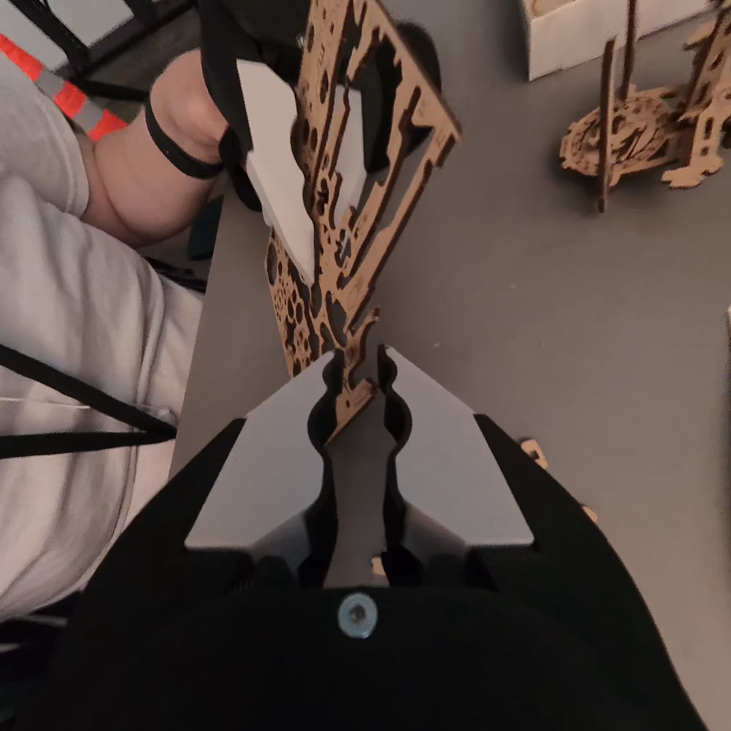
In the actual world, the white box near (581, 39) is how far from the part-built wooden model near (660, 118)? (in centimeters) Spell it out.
Eight centimetres.
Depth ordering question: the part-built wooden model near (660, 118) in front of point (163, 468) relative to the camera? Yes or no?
Yes.
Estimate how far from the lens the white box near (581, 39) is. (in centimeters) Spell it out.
Twenty-one centimetres.
